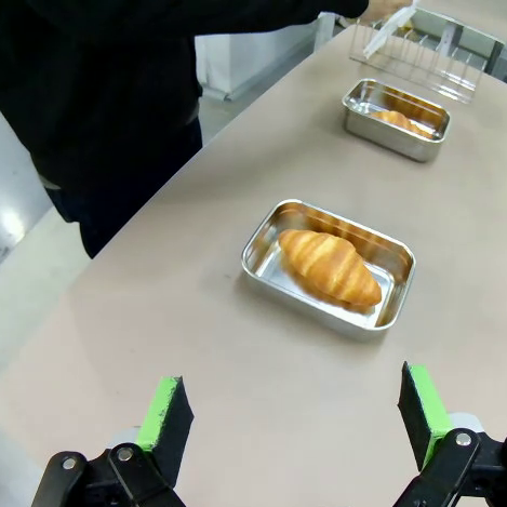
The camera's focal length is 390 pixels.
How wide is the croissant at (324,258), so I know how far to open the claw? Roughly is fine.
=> 7 cm.
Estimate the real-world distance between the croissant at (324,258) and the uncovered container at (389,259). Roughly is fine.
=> 9 cm.
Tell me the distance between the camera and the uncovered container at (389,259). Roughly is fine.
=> 48 cm.
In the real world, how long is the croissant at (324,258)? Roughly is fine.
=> 14 cm.
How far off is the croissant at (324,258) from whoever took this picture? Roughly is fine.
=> 46 cm.
